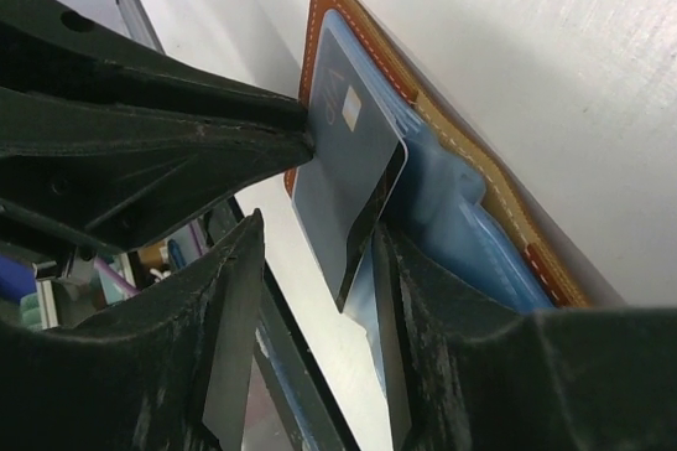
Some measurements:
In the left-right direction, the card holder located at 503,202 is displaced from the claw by 40 mm right.
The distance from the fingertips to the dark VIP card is 14 mm.
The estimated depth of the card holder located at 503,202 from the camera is 101 mm.
